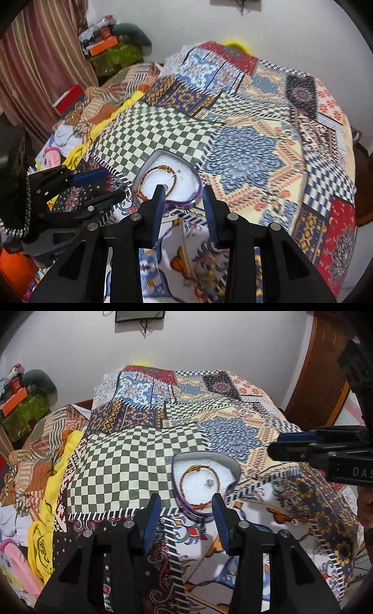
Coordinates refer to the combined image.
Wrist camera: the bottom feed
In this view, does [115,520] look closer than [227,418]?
Yes

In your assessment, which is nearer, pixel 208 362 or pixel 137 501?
pixel 137 501

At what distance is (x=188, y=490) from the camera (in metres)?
0.18

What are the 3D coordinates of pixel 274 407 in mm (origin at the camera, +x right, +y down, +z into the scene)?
(416, -258, 553)

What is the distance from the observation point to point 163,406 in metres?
0.41

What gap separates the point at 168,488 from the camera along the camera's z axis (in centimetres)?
20.9

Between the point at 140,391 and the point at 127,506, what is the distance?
1.239 ft

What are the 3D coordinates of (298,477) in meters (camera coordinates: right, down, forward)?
(0.195, 0.028, 0.194)

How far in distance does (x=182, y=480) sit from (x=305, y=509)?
0.19 meters

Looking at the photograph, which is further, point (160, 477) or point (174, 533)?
point (160, 477)

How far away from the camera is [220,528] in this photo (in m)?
0.08

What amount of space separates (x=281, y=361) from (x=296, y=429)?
1.70 m

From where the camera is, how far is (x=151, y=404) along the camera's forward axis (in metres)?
0.40

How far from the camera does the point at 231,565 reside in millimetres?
129

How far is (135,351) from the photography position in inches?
35.67

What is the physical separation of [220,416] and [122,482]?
261 millimetres

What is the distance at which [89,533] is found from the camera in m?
0.06

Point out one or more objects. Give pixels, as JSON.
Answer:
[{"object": "wooden door", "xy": [326, 369]}, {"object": "thin chain", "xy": [210, 483]}, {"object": "yellow cloth", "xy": [60, 470]}, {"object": "red-and-gold beaded bracelet", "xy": [184, 474]}]
